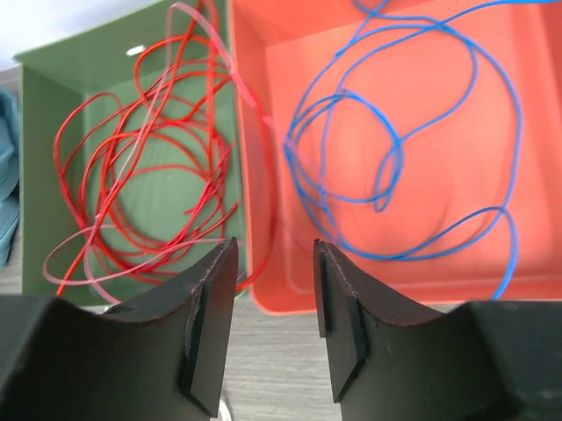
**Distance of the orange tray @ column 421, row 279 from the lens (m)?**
0.215 metres.

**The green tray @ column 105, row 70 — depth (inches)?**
11.3 inches.

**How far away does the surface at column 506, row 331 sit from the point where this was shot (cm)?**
3.3 centimetres.

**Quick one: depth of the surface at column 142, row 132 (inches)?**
11.6 inches.

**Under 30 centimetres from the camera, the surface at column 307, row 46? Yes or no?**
Yes.

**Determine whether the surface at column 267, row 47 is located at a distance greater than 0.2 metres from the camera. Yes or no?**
Yes.

